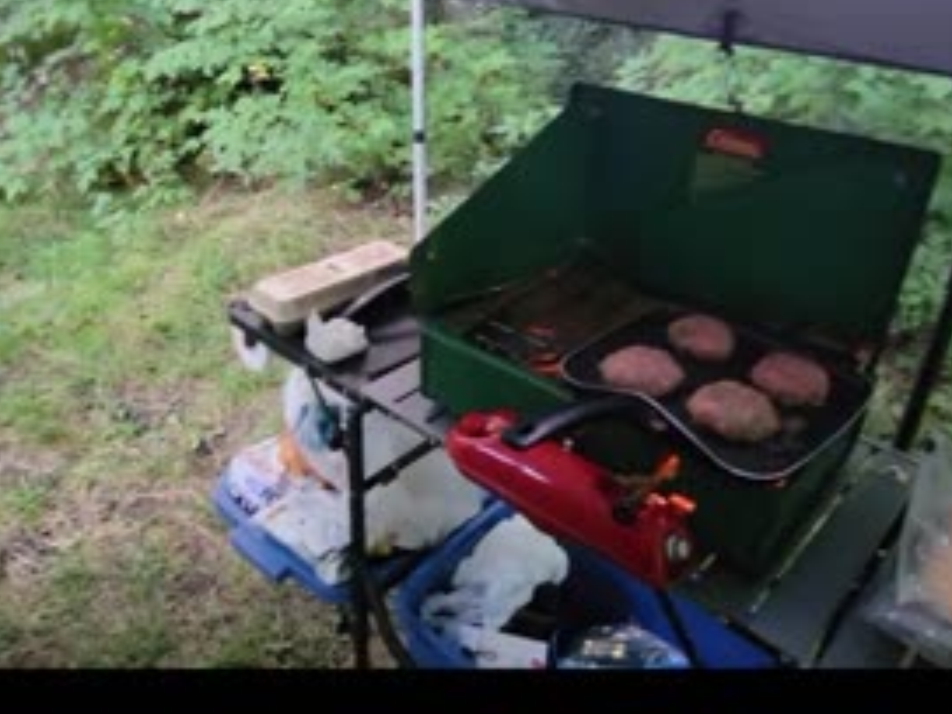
the blue plastic bin at (582,582) observed depth	1.43 m.
